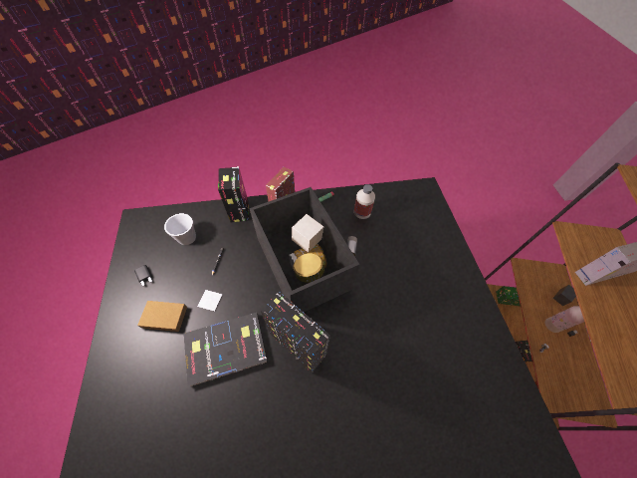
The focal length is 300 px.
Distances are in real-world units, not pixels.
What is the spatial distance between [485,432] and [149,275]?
40.15 inches

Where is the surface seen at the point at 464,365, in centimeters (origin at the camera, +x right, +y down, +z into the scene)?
(40.0, 34.8, 82.8)

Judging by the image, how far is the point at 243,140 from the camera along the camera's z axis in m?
2.65

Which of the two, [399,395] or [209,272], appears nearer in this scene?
[399,395]

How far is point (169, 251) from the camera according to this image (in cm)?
99.9

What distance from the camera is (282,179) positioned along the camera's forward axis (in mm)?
930

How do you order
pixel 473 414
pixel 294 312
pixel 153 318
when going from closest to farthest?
pixel 294 312
pixel 473 414
pixel 153 318

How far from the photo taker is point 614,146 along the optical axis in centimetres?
196.1

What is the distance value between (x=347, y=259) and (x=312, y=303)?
165 millimetres

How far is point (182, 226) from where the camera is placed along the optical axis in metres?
1.02

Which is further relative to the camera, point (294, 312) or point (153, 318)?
point (153, 318)

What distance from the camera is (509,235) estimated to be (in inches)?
85.47

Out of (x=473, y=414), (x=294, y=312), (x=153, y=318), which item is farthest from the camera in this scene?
(x=153, y=318)

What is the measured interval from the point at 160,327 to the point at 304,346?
1.478ft

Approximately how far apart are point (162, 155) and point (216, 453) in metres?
2.42

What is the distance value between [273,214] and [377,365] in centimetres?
53.4

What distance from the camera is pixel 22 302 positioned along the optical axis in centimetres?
183.1

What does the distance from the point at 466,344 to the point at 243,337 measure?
24.79 inches

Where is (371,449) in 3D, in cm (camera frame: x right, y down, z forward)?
(12.7, 50.3, 72.2)

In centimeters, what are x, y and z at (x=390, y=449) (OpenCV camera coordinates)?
(17.3, 50.4, 72.3)

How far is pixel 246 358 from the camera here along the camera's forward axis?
807 mm

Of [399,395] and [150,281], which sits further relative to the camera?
[150,281]

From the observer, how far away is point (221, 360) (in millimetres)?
803
